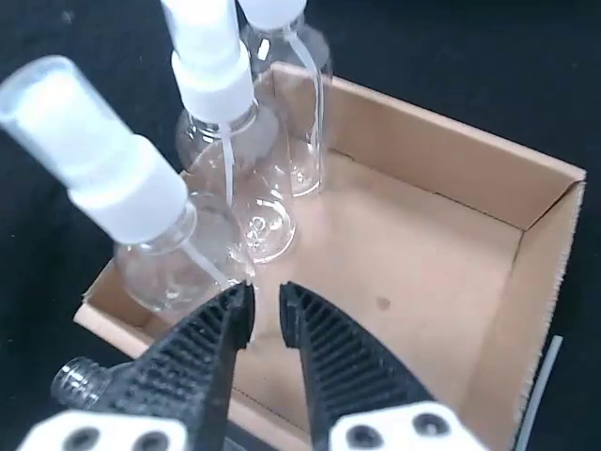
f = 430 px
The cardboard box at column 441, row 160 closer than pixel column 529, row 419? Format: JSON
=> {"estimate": false}
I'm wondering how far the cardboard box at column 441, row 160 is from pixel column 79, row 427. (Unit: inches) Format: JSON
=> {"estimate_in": 9.2}
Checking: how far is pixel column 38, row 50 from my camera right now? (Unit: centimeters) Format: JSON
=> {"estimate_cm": 33.0}
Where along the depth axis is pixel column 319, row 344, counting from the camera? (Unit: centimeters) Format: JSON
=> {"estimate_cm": 10.4}
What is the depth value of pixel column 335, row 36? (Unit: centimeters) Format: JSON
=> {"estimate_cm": 33.1}
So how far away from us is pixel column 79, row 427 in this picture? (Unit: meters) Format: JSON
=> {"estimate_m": 0.075}
